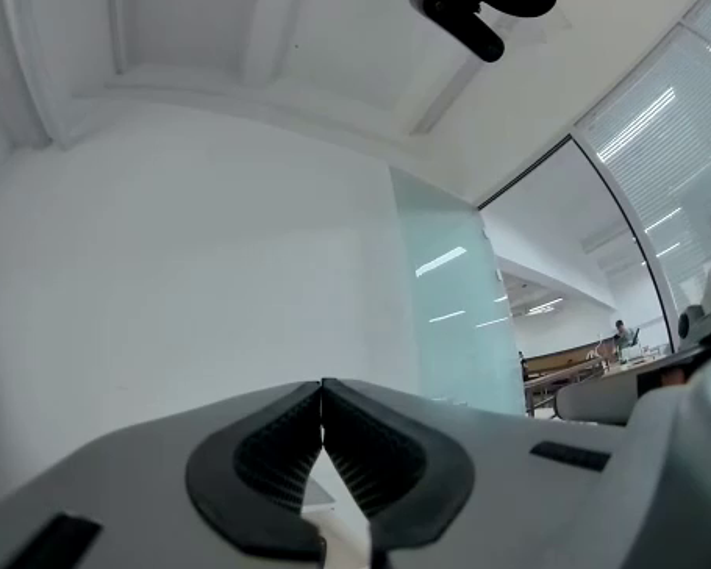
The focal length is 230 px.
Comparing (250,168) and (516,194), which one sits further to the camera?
(516,194)

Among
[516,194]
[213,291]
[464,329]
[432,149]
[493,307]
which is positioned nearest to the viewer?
[213,291]

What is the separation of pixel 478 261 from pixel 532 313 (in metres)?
6.90

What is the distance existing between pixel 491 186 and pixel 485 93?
1060mm

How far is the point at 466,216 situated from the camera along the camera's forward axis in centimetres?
166.0

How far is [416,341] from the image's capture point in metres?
1.15

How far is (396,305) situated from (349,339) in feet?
1.03

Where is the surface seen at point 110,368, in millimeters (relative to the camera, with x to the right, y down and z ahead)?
(-799, 303, 518)

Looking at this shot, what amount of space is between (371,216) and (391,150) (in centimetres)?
122.4

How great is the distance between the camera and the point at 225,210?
35.78 inches

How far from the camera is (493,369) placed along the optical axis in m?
1.30

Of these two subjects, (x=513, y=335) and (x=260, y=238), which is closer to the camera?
(x=260, y=238)

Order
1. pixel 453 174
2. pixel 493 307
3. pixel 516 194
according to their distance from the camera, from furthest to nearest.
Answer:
pixel 516 194 → pixel 453 174 → pixel 493 307

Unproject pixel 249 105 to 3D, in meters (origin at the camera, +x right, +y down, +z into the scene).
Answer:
(-0.779, -1.385, 1.404)

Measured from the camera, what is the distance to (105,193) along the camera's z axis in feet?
2.12

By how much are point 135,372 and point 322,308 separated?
29.28 inches

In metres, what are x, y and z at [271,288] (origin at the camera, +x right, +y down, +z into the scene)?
(-0.335, 0.018, 0.899)

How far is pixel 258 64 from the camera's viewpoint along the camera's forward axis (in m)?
1.33

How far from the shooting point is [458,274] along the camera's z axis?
139.6 centimetres

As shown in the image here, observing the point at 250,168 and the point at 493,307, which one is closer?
the point at 250,168

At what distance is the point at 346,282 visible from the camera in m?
1.08

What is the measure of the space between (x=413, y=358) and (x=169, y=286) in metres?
1.09

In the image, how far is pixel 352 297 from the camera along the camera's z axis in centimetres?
106.5
